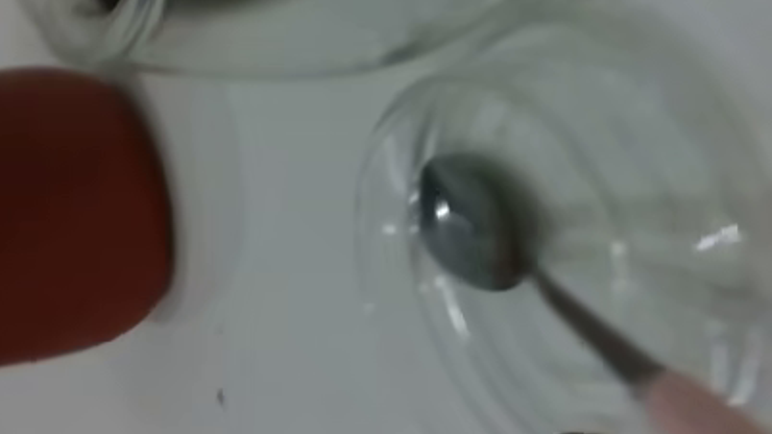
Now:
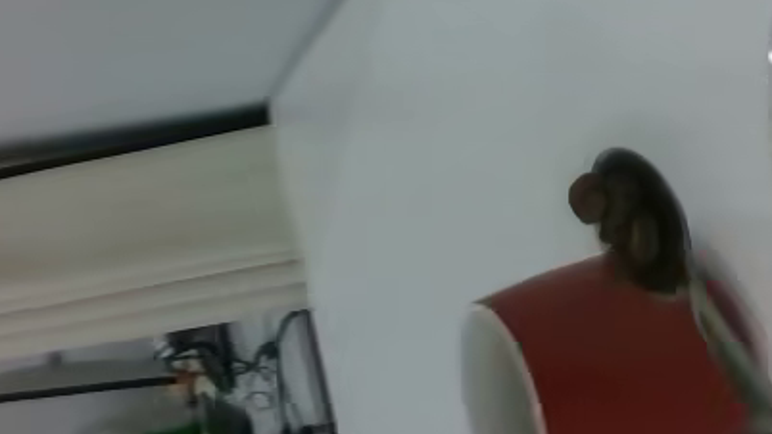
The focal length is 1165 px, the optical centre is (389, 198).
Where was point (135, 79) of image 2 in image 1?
out of view
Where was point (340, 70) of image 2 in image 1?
out of view
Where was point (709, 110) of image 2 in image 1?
out of view
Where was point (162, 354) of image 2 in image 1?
out of view
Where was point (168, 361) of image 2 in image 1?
out of view
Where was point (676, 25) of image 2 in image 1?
out of view
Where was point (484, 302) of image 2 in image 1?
out of view
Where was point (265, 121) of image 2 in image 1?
out of view
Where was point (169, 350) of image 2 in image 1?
out of view
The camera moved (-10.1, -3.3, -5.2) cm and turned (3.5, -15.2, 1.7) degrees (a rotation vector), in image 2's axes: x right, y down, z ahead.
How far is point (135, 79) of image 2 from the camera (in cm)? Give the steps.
In image 1: out of view, so can't triangulate
Estimated depth ≈ 87.6 cm
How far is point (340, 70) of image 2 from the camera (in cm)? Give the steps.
In image 1: out of view, so can't triangulate
Estimated depth ≈ 82.1 cm
